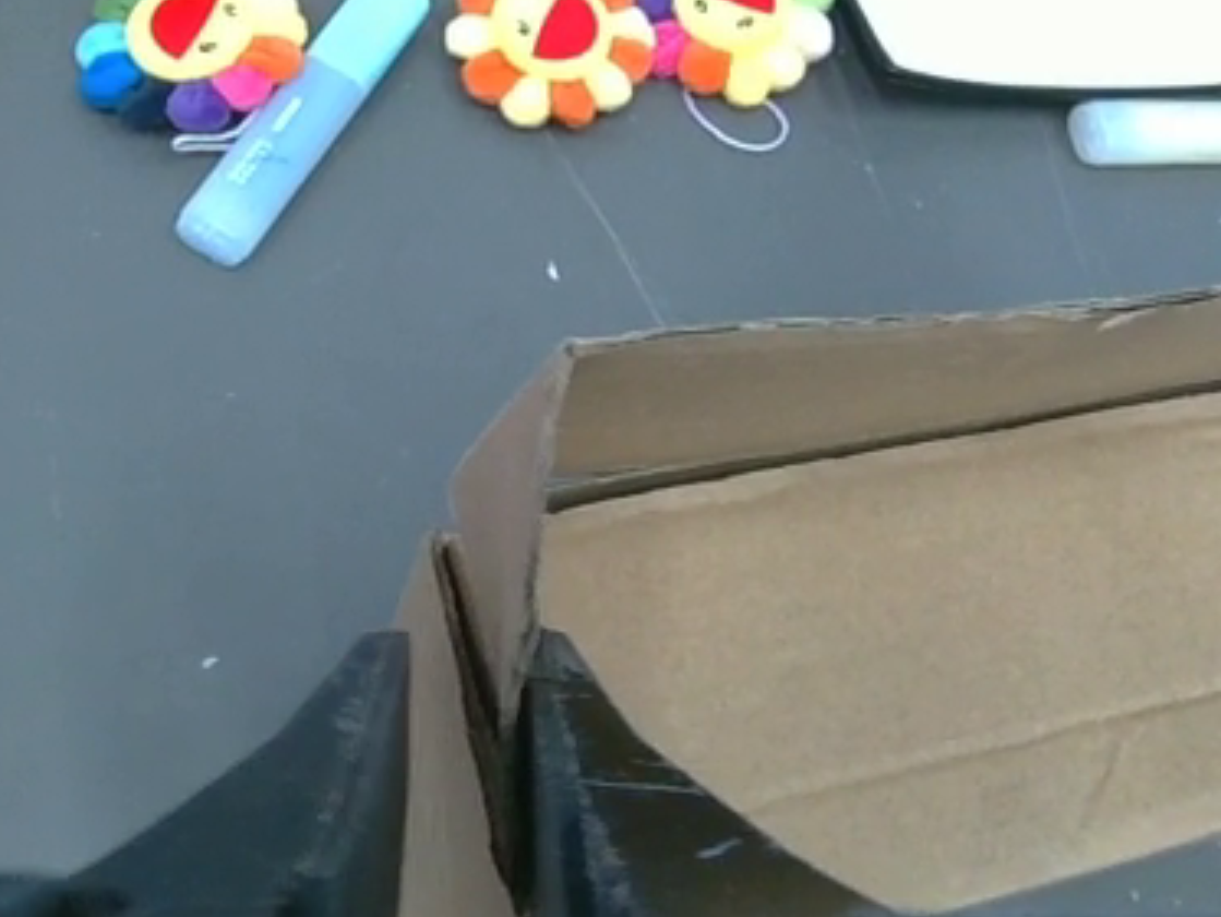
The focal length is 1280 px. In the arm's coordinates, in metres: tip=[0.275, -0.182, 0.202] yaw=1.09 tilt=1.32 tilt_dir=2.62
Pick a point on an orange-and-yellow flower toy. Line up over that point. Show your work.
Orange-and-yellow flower toy: at (548, 31)
Spot straight below the gripper: (337, 901)
Error right in the image ~ 0.053 m
Error up in the image ~ 0.264 m
Image right, in the arm's axes = (cos(yaw), sin(yaw)) = (cos(1.09), sin(1.09)) = (0.462, 0.887)
Image up, in the arm's axes = (-sin(yaw), cos(yaw)) = (-0.887, 0.462)
Move = error right * image right + error up * image up = 0.053 * (0.462, 0.887) + 0.264 * (-0.887, 0.462) = (-0.210, 0.169) m
New position = tip + move = (0.275, -0.182) + (-0.210, 0.169) = (0.065, -0.013) m
Distance to move = sqrt((-0.210)**2 + 0.169**2) = 0.270 m
Lined up before the move (within 0.02 m)? 0.270 >= 0.02, so no
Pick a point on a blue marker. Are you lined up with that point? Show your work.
Blue marker: at (292, 129)
Spot straight below the gripper: (337, 901)
Error right in the image ~ -0.025 m
Error up in the image ~ 0.219 m
Image right, in the arm's axes = (cos(yaw), sin(yaw)) = (cos(1.09), sin(1.09)) = (0.462, 0.887)
Image up, in the arm's axes = (-sin(yaw), cos(yaw)) = (-0.887, 0.462)
Move = error right * image right + error up * image up = -0.025 * (0.462, 0.887) + 0.219 * (-0.887, 0.462) = (-0.206, 0.079) m
New position = tip + move = (0.275, -0.182) + (-0.206, 0.079) = (0.069, -0.103) m
Distance to move = sqrt((-0.206)**2 + 0.079**2) = 0.221 m
Lined up (within 0.02 m)? 0.221 >= 0.02, so no
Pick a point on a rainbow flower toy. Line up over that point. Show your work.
Rainbow flower toy: at (184, 54)
Spot straight below the gripper: (337, 901)
Error right in the image ~ -0.059 m
Error up in the image ~ 0.241 m
Image right, in the arm's axes = (cos(yaw), sin(yaw)) = (cos(1.09), sin(1.09)) = (0.462, 0.887)
Image up, in the arm's axes = (-sin(yaw), cos(yaw)) = (-0.887, 0.462)
Move = error right * image right + error up * image up = -0.059 * (0.462, 0.887) + 0.241 * (-0.887, 0.462) = (-0.241, 0.059) m
New position = tip + move = (0.275, -0.182) + (-0.241, 0.059) = (0.034, -0.123) m
Distance to move = sqrt((-0.241)**2 + 0.059**2) = 0.248 m
Lined up before the move (within 0.02 m)? 0.248 >= 0.02, so no
